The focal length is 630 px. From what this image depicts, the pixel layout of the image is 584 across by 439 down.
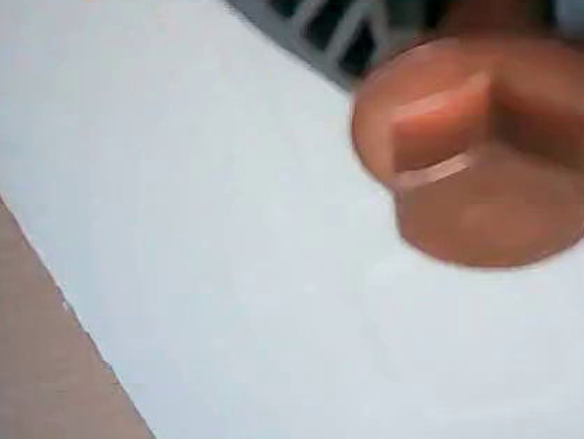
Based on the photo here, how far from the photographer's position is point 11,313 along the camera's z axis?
24.8 cm

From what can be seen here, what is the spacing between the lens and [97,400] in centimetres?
25.9

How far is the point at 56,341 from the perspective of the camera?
9.95 inches

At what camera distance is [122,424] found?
260 mm

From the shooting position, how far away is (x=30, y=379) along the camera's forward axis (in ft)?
0.84

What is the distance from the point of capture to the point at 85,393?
258mm
